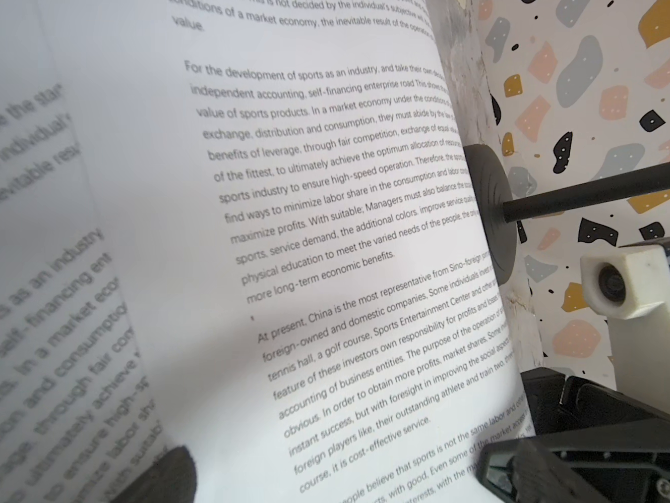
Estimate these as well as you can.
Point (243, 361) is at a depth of 10.9 cm.
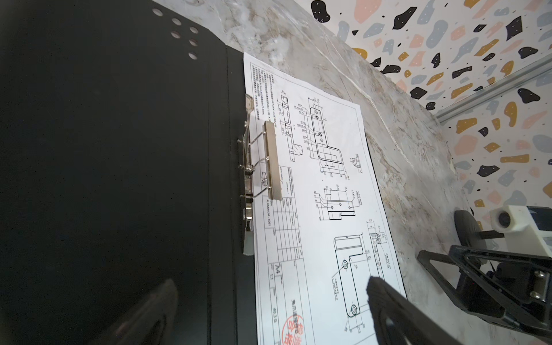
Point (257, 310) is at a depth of 14.4 cm.
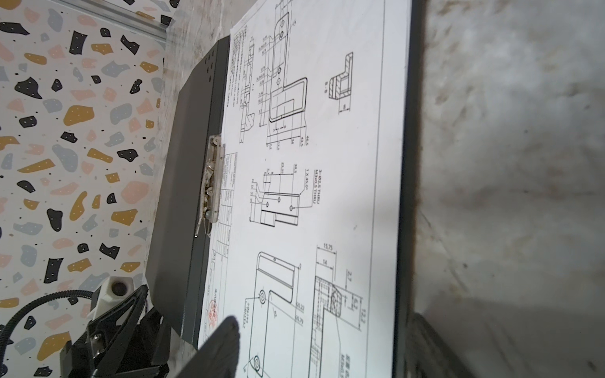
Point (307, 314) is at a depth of 14.3 cm.
